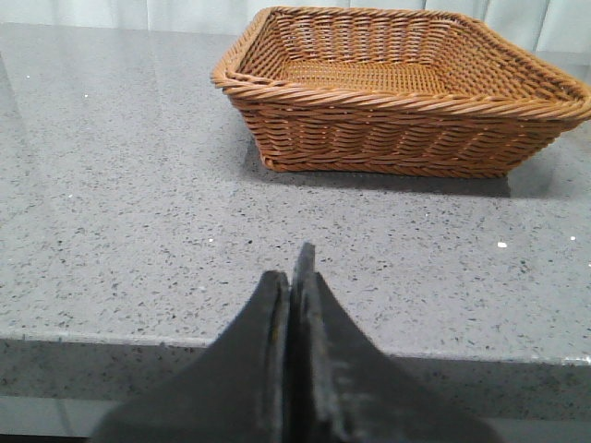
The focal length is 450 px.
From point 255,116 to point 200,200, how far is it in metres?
0.062

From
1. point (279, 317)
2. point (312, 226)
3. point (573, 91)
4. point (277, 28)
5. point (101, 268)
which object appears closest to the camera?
point (279, 317)

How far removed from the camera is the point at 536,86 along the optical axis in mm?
335

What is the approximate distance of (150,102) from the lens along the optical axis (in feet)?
1.412

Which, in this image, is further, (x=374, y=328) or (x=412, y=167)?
(x=412, y=167)

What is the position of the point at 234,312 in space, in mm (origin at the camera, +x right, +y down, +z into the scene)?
(-27, 49, 198)

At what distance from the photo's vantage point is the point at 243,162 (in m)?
0.327

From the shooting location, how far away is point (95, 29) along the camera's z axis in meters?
0.710

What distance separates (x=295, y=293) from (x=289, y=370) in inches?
0.89

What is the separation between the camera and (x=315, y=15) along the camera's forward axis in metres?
0.538

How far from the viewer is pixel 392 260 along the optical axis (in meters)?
0.235

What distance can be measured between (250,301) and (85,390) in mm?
131

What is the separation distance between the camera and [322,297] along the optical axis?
0.330 feet

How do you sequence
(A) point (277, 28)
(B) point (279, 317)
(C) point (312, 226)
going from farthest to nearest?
1. (A) point (277, 28)
2. (C) point (312, 226)
3. (B) point (279, 317)

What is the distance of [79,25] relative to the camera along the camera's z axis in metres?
0.726

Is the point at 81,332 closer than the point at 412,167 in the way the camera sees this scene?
Yes

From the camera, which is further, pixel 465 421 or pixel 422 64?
pixel 422 64

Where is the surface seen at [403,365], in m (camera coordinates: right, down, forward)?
(0.043, 0.066, 0.182)

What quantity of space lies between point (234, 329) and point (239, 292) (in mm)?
125

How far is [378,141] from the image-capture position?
0.286m

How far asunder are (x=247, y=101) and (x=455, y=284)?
152 mm

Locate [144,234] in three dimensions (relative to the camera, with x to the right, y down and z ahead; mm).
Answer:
(-82, 18, 245)

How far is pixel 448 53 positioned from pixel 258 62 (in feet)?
0.781
